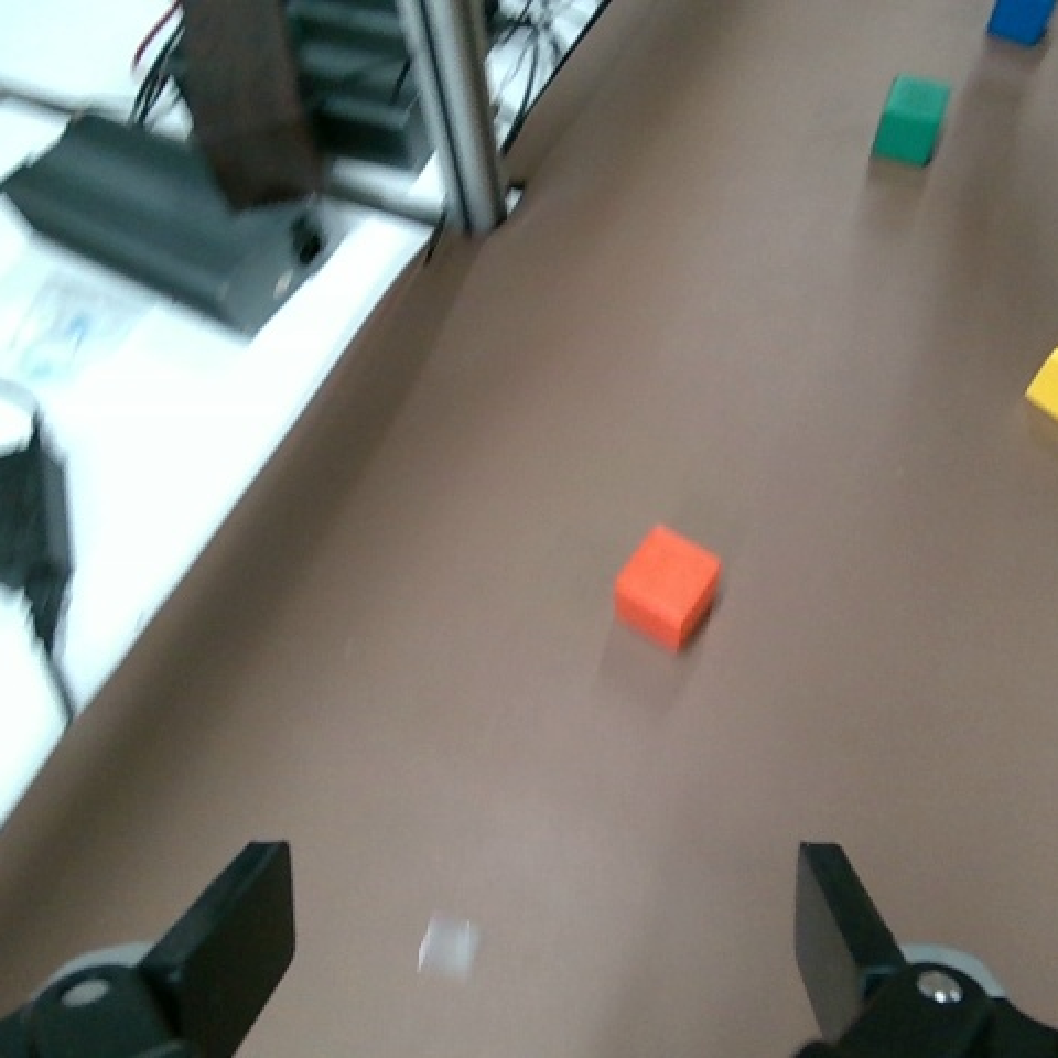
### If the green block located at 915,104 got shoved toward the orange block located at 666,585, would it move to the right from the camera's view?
no

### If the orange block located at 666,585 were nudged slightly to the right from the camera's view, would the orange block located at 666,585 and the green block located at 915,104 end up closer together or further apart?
closer together

